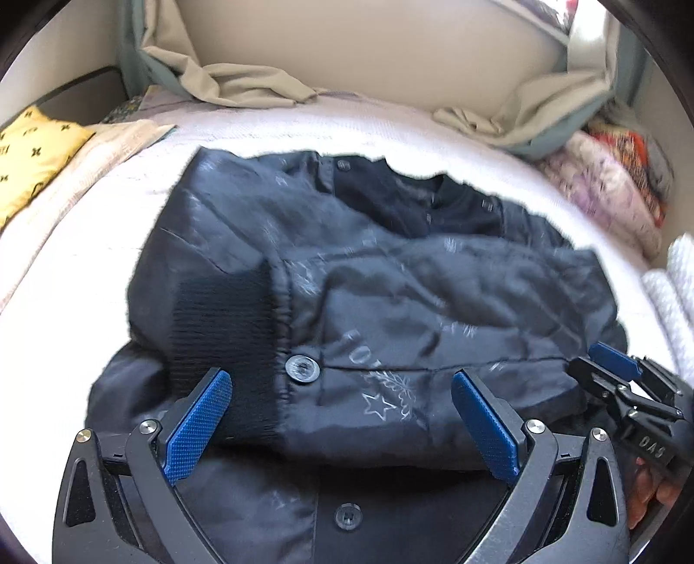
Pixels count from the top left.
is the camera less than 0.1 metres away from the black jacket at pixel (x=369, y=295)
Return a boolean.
False
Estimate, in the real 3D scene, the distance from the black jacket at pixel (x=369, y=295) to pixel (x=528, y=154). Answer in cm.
roughly 76.4 centimetres
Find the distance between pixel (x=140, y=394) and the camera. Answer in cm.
Depth: 11.0 centimetres.
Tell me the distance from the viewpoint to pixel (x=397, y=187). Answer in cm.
28.9 centimetres, roughly.
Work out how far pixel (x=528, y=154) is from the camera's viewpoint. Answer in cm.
Roughly 54.2 centimetres from the viewpoint.
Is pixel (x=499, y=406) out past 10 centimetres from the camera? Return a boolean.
False
